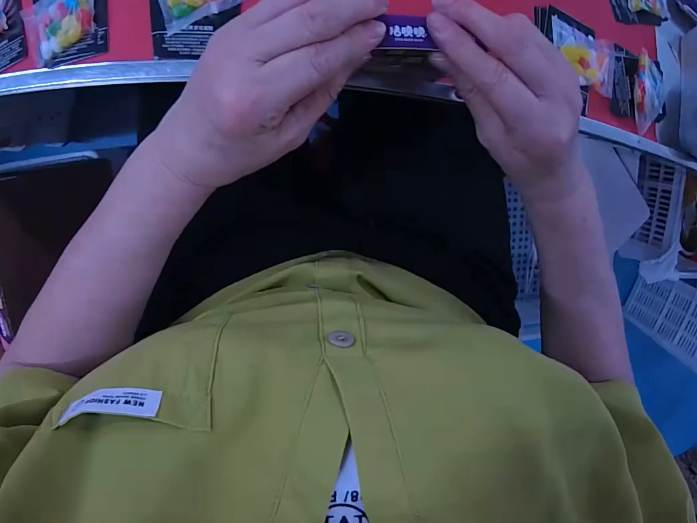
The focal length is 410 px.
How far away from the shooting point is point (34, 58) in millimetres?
224

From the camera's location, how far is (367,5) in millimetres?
165

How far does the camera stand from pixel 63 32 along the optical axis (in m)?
0.218

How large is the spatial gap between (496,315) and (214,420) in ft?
0.989

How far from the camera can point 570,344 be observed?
27.1 centimetres

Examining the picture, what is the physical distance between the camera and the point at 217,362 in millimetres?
172

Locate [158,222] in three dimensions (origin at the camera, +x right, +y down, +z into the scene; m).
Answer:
(-0.106, -0.022, 0.213)

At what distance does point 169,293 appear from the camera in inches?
11.56

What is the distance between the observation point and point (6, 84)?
21.9 centimetres

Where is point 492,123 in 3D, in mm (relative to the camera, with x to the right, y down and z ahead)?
(79, -72, 203)

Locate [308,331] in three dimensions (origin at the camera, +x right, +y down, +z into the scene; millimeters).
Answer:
(-19, 34, 198)

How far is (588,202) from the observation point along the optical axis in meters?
0.237

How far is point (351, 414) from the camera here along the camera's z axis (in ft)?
0.541
